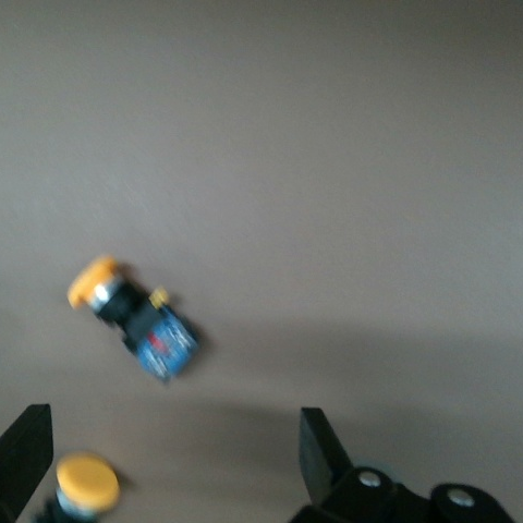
yellow cap position in the image	[87, 484]
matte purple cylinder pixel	not in frame
